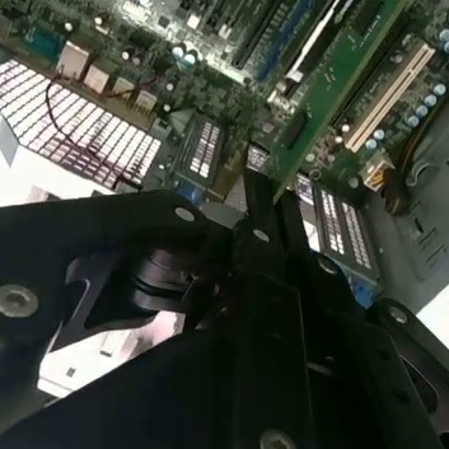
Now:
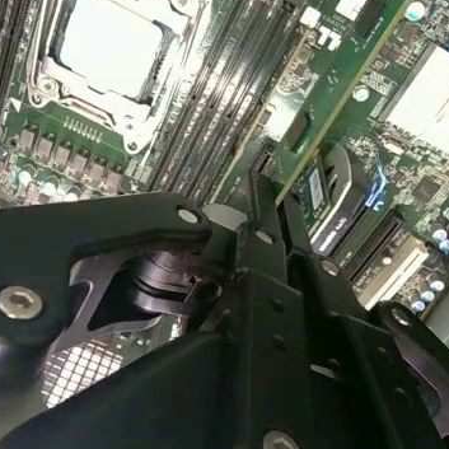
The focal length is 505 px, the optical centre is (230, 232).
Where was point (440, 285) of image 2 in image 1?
[442, 88]
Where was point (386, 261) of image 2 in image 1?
[396, 59]
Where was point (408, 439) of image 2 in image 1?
on the gripper
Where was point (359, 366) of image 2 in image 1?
on the gripper
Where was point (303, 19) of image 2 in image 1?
out of view
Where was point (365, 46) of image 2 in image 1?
out of view
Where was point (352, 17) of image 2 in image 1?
out of view
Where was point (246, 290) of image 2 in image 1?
on the gripper
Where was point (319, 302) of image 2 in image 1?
on the gripper
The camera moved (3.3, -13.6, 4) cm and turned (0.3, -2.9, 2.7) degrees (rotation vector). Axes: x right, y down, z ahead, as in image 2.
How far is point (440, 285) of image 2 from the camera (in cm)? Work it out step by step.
Match in image 1: (442, 88)
Lens distortion: small
Without the rotation = (442, 88) rotated by (-0.3, 2.9, -2.7) degrees = (465, 77)
Disparity in y = 77 - 285 = -208 px
Pixels from centre = 77 - 232 = -155 px
Depth = (focal length × move down - pixels from centre × move ahead) / disparity = (505 × (-13.6) - (-155) × 4) / (-208) = (-6868 - (-620)) / (-208) = -6248 / (-208) = 30.0 cm
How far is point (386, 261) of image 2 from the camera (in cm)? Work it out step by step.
Match in image 1: (396, 59)
Lens distortion: small
Without the rotation = (396, 59) rotated by (-0.3, 2.9, -2.7) degrees = (416, 51)
Disparity in y = 51 - 261 = -210 px
Pixels from centre = 51 - 232 = -181 px
Depth = (focal length × move down - pixels from centre × move ahead) / disparity = (505 × (-13.6) - (-181) × 4) / (-210) = (-6868 - (-724)) / (-210) = -6144 / (-210) = 29.3 cm
